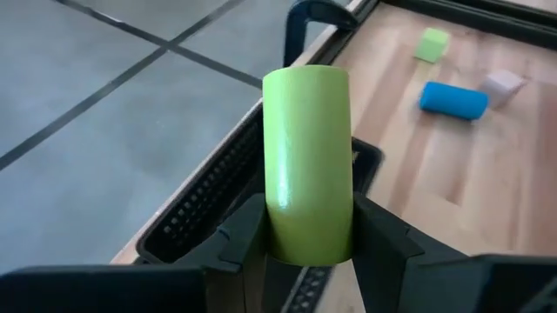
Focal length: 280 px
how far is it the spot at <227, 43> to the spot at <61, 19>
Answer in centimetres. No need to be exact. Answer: My estimate is 130 cm.
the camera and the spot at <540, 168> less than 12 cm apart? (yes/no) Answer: no
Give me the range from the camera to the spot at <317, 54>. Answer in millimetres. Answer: Estimated at 363 mm.
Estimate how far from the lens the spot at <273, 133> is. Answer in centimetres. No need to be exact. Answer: The camera is 9 cm from the spot at <273, 133>.
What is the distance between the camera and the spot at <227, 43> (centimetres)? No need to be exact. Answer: I'd estimate 193 cm.
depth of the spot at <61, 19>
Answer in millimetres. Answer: It's about 2077 mm away.
